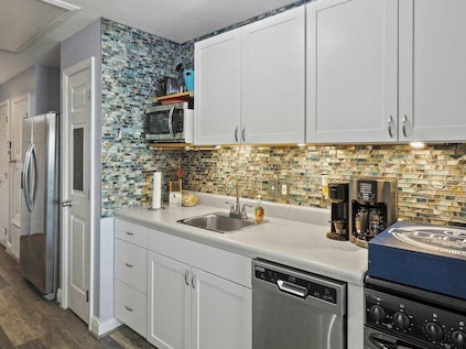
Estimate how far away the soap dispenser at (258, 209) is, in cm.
221.7
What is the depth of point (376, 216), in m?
1.59
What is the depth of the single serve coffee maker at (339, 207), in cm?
174.1
